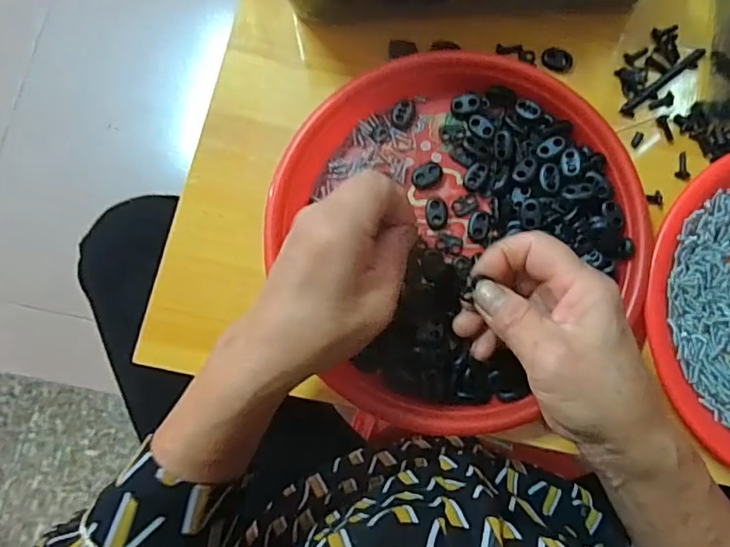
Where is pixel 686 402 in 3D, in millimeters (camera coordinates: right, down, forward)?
(206, 83, 314)

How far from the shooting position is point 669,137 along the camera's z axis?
0.34 metres

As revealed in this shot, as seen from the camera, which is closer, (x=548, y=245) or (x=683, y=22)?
(x=548, y=245)

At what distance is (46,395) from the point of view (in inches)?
36.07

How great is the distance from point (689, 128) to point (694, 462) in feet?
0.76

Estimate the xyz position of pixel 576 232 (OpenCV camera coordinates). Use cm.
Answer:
(13.4, -2.6, 31.4)

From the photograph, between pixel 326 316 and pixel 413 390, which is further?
pixel 413 390

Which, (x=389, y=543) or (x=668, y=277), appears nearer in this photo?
(x=389, y=543)

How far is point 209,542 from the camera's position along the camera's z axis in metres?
0.29

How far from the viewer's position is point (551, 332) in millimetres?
235

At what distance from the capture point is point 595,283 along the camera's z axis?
0.24 meters

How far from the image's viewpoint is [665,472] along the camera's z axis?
0.23m

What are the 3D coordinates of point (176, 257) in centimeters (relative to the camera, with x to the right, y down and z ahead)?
(-11.9, -1.2, 37.4)

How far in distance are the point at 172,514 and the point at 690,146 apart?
1.255 feet

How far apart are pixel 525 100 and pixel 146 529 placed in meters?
0.32

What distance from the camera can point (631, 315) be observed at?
0.31 m

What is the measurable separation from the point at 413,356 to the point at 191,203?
17.9cm

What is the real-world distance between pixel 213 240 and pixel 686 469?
30.9 centimetres

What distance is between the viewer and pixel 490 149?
1.127 feet

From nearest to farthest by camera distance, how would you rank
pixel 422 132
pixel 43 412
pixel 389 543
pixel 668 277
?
1. pixel 389 543
2. pixel 668 277
3. pixel 422 132
4. pixel 43 412

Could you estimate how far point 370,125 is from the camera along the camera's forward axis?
1.179 feet

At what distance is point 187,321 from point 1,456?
0.73 metres

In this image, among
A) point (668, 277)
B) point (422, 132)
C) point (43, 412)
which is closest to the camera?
point (668, 277)
